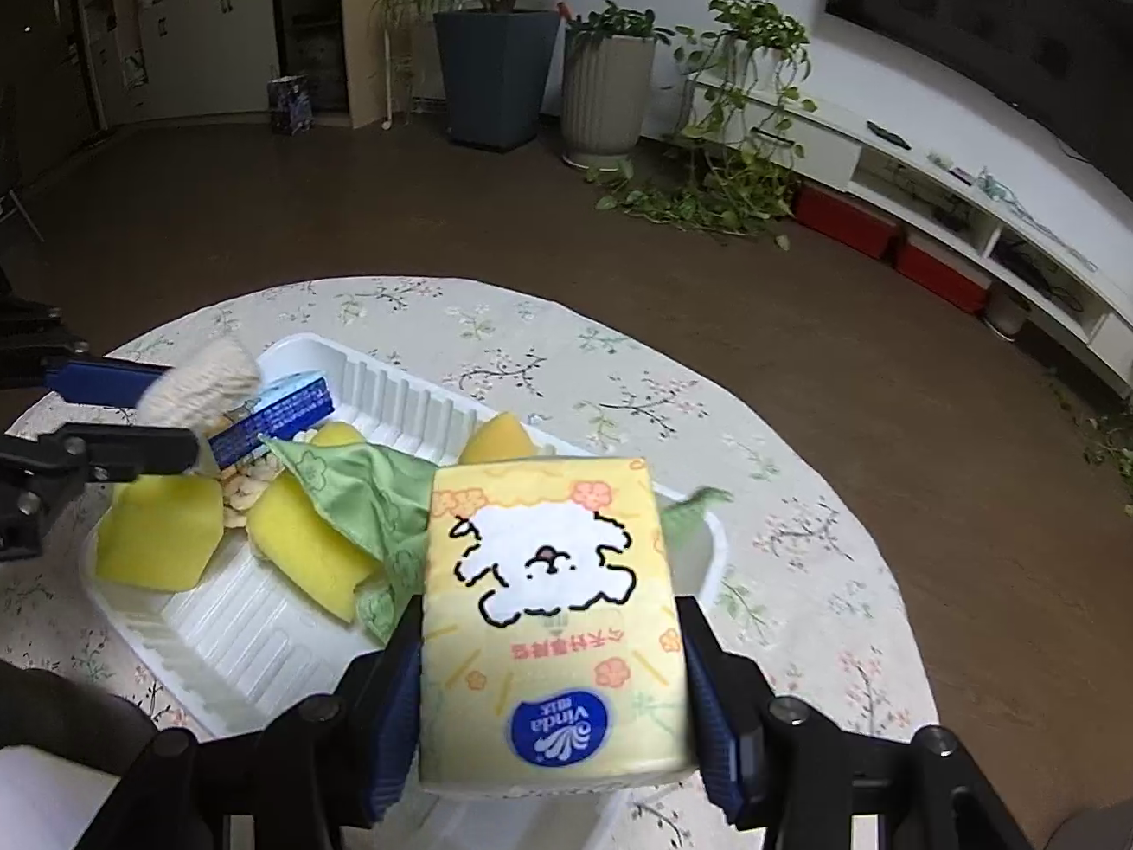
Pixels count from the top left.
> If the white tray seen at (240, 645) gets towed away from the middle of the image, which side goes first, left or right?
left
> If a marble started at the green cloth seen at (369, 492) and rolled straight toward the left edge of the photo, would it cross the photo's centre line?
no
